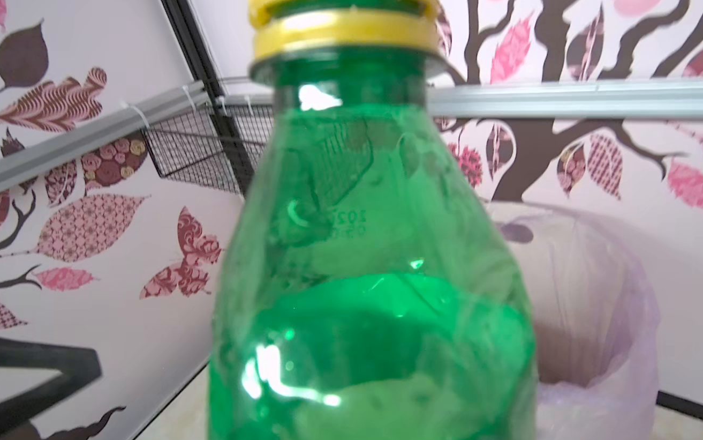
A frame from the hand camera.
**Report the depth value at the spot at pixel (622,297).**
0.320m.

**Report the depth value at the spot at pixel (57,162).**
0.558m.

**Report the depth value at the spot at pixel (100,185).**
0.633m.

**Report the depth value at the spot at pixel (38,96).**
0.557m.

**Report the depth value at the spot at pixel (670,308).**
0.457m.

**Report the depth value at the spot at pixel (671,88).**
0.321m.

